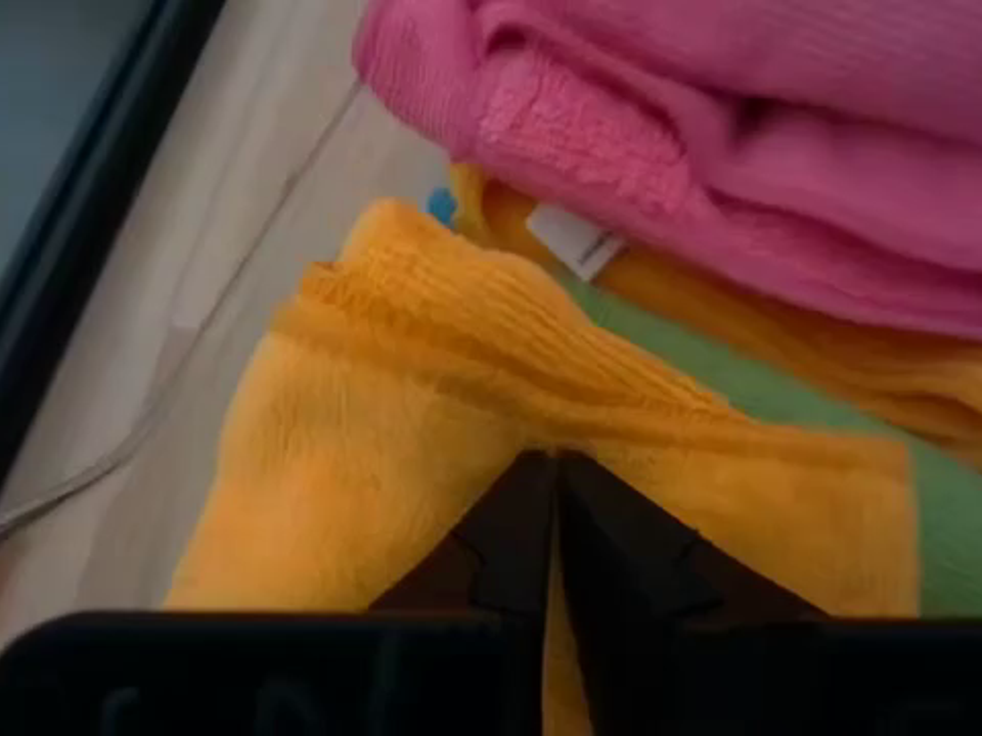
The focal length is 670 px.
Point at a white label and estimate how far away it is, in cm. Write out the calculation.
Pixel: (577, 242)
Opposite edges: (544, 205), (605, 262)
Size in the image = √((605 - 544)² + (262 - 205)²) = 83 px
Actual size ≈ 1.8 cm
Distance from the camera = focal length · actual size / size in the image = 670 · 1.8 / 83 = 14.5 cm
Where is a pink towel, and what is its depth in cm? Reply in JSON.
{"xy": [692, 166], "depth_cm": 13.0}
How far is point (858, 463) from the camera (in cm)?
9.7
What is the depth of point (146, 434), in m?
0.205
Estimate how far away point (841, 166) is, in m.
0.123
